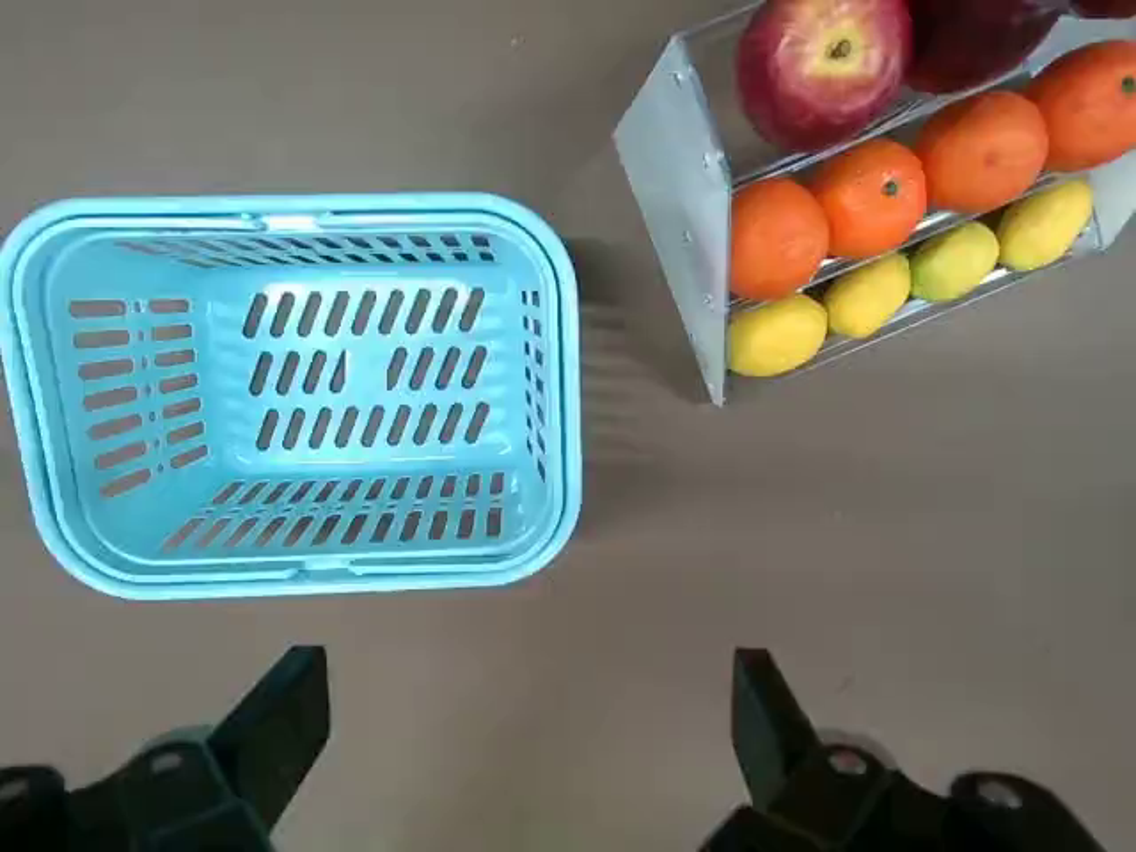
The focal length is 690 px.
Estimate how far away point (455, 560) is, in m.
0.430
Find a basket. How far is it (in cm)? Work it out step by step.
Pixel: (291, 575)
Opposite edges: (289, 196), (295, 595)
Apparent size = √((295 - 289)² + (595 - 196)²) = 399 px
Actual size ≈ 23.3 cm
Depth = focal length · actual size / apparent size = 690 · 23.3 / 399 = 40.3 cm
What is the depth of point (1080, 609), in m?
0.669
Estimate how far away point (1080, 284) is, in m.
0.603
